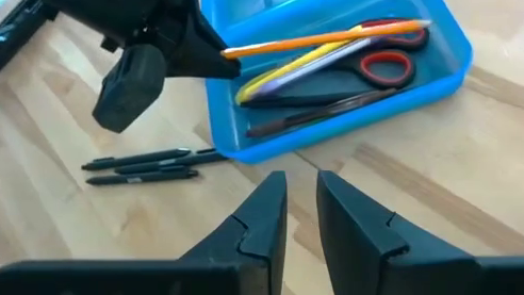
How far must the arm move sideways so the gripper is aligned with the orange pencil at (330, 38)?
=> right 37 millimeters
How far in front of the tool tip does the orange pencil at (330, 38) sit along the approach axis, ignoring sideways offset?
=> 214 millimeters
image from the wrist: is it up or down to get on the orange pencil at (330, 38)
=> up
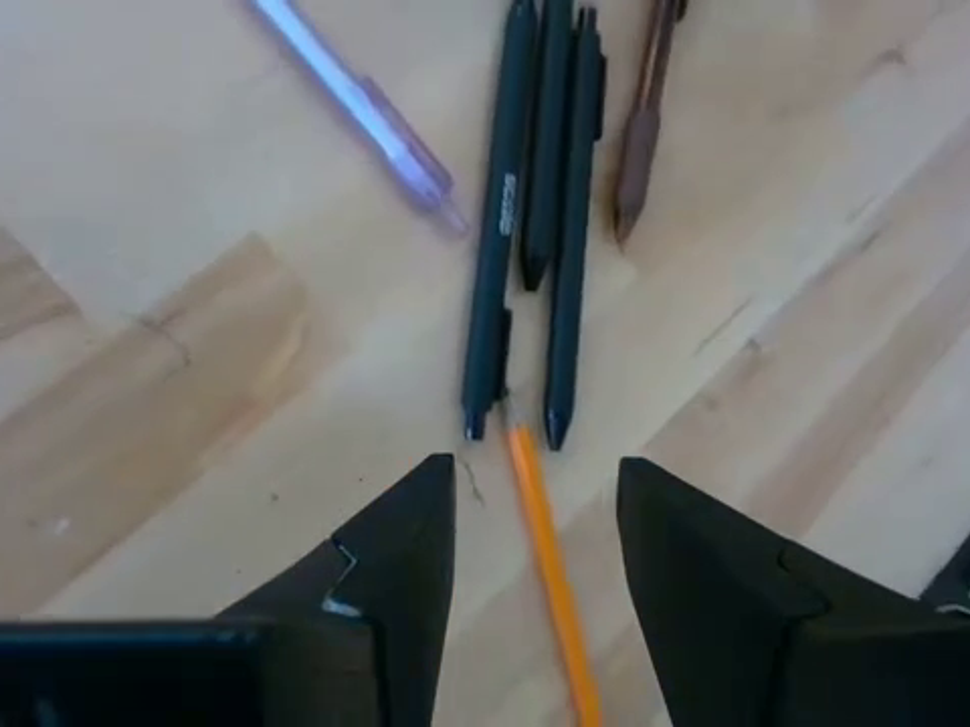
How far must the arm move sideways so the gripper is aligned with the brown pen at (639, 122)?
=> right 44 millimeters
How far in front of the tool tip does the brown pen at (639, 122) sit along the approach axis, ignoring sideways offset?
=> 143 millimeters
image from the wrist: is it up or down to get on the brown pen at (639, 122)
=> up
